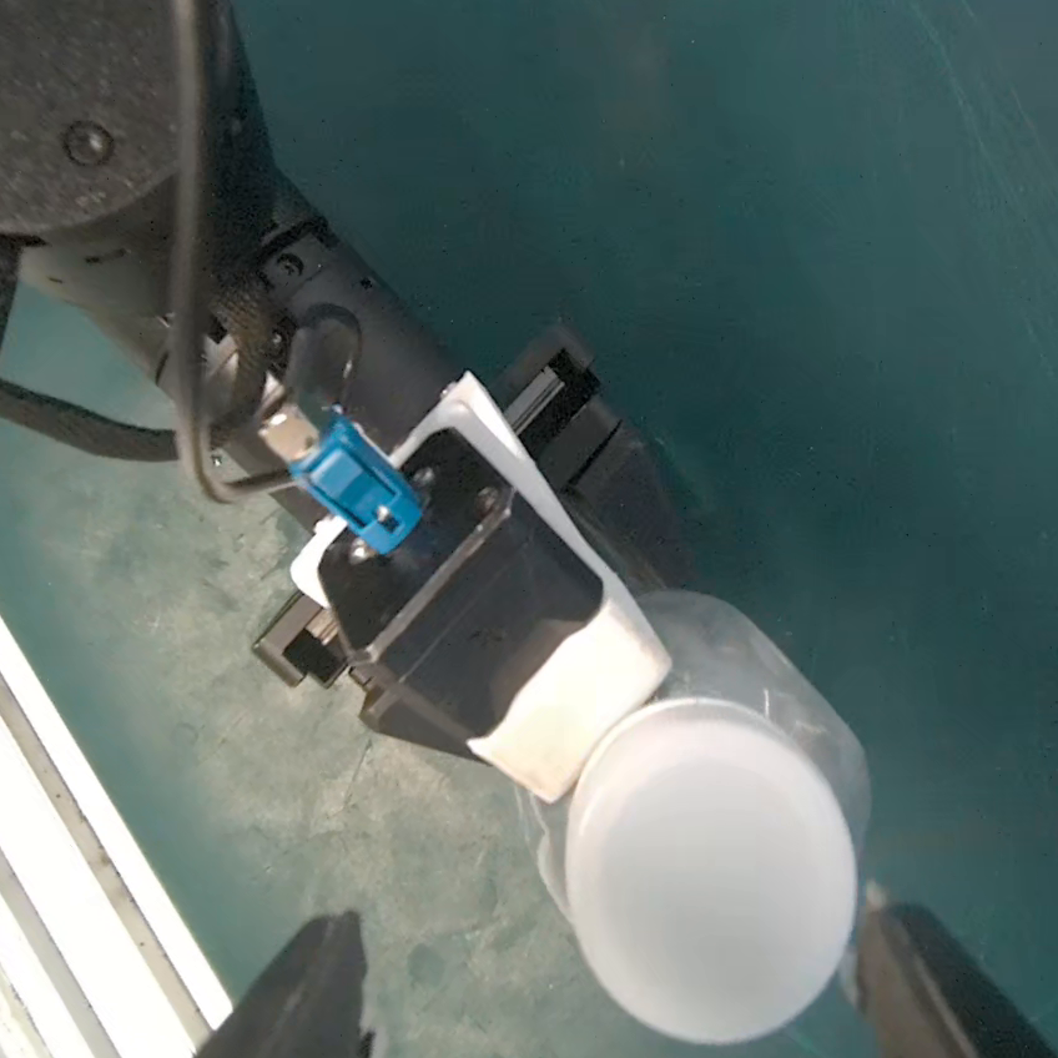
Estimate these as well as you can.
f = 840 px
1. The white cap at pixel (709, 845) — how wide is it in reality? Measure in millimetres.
41 mm
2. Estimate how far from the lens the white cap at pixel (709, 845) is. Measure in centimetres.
11.9 cm
